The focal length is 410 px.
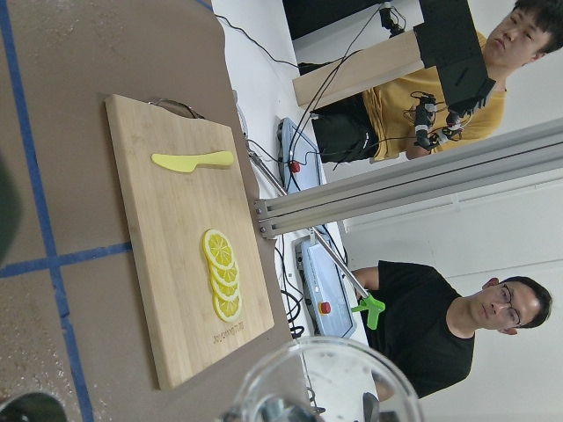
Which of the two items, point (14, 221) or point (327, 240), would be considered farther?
point (327, 240)

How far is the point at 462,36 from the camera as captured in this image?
1.105 metres

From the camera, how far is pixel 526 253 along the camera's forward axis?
2214 mm

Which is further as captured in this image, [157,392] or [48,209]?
[157,392]

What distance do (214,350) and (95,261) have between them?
18.6 cm

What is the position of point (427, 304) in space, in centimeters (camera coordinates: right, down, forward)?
(54.6, 35.9, 153.6)

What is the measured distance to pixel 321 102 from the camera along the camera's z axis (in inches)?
52.47

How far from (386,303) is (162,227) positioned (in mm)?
1276

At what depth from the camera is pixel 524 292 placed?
54.52 inches

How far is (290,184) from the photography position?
1.043 m

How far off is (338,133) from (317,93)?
274 mm

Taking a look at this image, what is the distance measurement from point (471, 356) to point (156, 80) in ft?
4.917

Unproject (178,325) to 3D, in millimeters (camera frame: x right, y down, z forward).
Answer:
(-117, 131, 457)

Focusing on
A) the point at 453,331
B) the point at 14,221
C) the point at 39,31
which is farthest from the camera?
the point at 453,331

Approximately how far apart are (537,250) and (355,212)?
6.641 feet

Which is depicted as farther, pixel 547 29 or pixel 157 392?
pixel 547 29

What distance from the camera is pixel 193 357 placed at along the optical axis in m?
0.466

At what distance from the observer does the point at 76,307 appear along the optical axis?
1.227ft

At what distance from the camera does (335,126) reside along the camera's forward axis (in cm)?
152.9

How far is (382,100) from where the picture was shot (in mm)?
1579

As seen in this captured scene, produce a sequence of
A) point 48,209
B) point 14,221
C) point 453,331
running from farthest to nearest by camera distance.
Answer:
point 453,331
point 48,209
point 14,221

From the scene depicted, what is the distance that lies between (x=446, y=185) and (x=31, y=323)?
0.512 metres

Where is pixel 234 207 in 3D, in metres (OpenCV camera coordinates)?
(-0.073, -0.004, 0.618)
